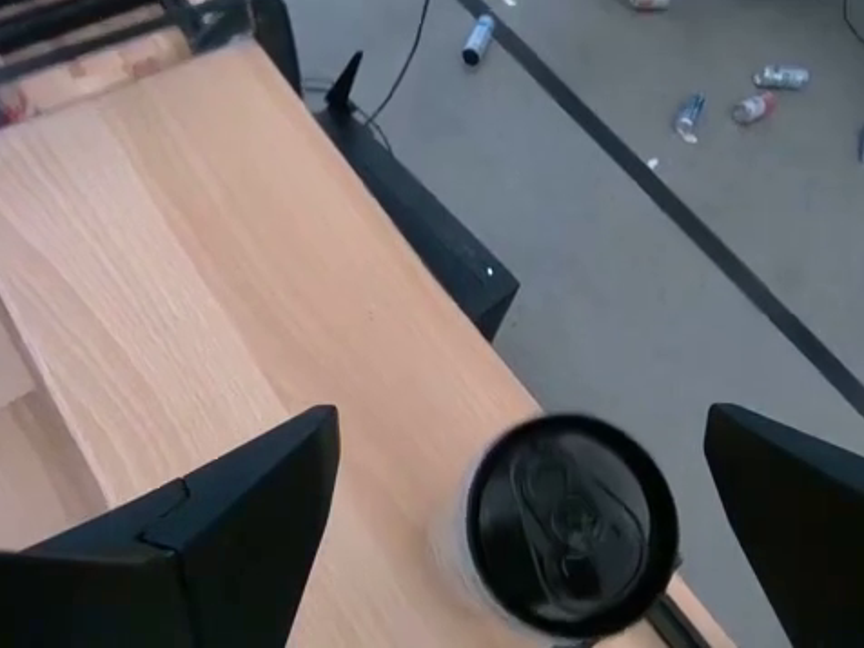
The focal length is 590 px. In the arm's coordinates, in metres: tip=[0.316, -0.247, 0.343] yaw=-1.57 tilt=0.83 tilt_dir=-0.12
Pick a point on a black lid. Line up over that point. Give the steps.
Black lid: pixel (570, 500)
Spot straight below the gripper: (489, 478)
Offset right in the image ≈ 0.021 m
Offset up in the image ≈ -0.005 m
Image right, in the arm's axes = (cos(yaw), sin(yaw)) = (cos(-1.57), sin(-1.57)) = (0.001, -1.000)
Image up, in the arm's axes = (-sin(yaw), cos(yaw)) = (1.000, 0.001)
Move = offset right · image right + offset up · image up = 0.021 · (0.001, -1.000) + (-0.005) · (1.000, 0.001) = (-0.005, -0.021) m
Goal = tip + move = (0.316, -0.247) + (-0.005, -0.021) = (0.311, -0.268) m
Length of the move = √((-0.005)² + (-0.021)²) = 0.022 m
Already lined up (within 0.02 m)? 0.022 ≥ 0.02, so no
